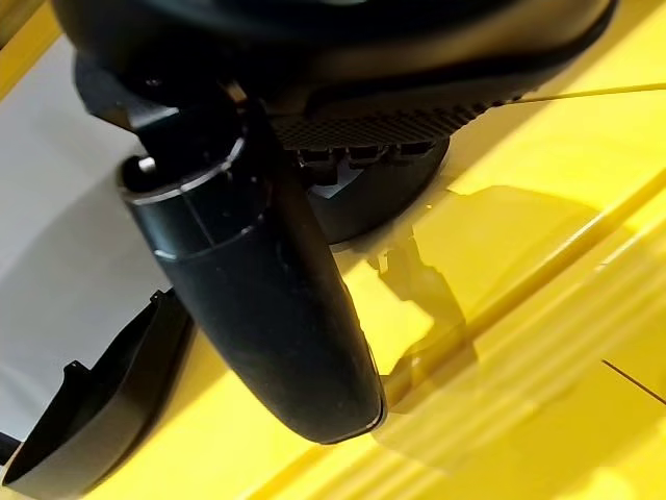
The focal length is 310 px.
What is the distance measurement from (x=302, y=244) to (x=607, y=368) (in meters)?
0.127

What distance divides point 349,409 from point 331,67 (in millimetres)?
71

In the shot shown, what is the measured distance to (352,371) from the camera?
2.82 inches

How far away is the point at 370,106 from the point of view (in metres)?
0.058

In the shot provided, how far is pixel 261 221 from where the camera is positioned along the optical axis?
0.173ft

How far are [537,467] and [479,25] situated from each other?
13.4cm

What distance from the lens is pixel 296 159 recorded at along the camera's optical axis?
0.096 m

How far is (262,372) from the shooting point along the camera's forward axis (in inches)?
2.59

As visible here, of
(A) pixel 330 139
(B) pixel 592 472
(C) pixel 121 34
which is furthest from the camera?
(B) pixel 592 472

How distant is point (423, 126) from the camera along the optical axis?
2.66 inches

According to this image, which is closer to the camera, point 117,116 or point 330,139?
point 117,116

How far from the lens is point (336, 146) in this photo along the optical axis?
77mm

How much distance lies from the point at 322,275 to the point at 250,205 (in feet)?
0.067

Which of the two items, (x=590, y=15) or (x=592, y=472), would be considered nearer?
(x=590, y=15)

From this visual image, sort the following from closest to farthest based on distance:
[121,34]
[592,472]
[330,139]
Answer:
[121,34] < [330,139] < [592,472]

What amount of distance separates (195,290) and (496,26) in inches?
2.47

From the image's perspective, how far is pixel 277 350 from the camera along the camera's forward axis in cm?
6.3

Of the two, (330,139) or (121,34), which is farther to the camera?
(330,139)

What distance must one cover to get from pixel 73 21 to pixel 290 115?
1.29 inches

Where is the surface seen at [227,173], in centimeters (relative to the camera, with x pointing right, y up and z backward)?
(-1.6, 1.3, -4.8)

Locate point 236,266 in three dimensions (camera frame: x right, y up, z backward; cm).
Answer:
(-1.7, -0.1, -5.5)

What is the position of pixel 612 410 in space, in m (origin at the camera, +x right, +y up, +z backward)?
(0.098, -0.053, -0.108)

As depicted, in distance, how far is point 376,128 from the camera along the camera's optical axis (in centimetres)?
6.7
